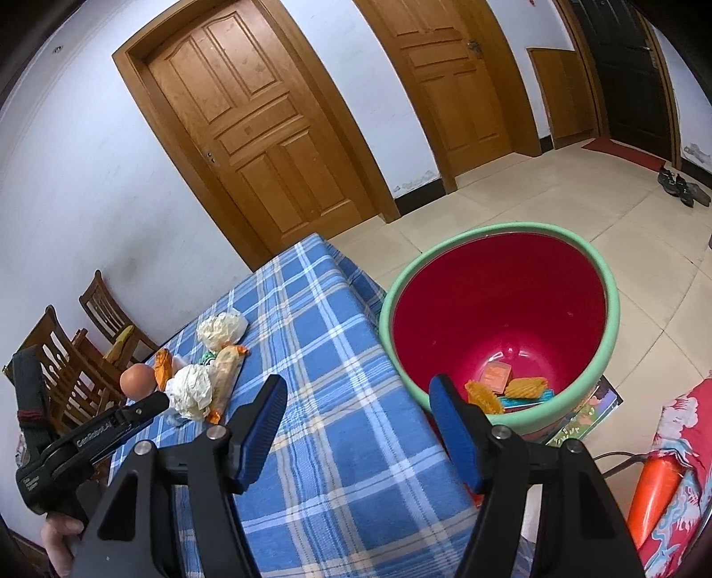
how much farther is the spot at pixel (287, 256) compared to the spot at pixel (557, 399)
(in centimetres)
30.9
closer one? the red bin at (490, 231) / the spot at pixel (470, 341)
red bin at (490, 231)
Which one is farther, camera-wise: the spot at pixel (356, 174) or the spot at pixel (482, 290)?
spot at pixel (356, 174)
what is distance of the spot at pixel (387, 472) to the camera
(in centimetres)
15.1
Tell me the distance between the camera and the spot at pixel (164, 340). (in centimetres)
173.2
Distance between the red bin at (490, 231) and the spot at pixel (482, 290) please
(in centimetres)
9.2
